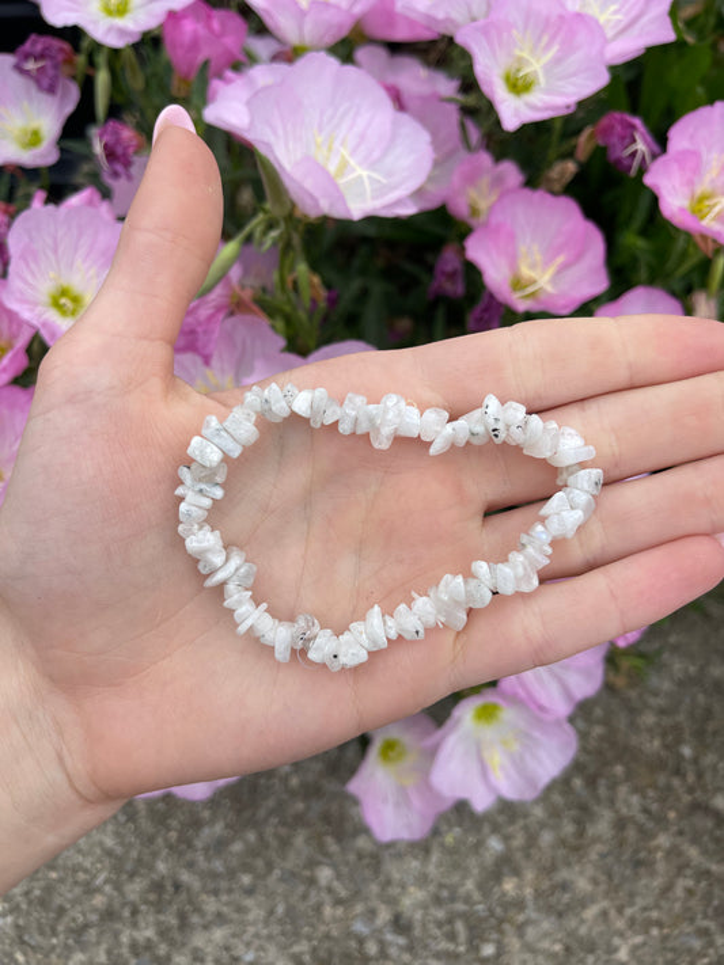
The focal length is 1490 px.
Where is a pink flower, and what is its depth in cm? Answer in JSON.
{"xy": [338, 140], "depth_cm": 31.6}
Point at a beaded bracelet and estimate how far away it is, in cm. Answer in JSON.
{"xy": [383, 432], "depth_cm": 30.3}
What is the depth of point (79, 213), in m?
0.314
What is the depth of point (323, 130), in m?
0.315
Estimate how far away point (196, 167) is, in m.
0.288
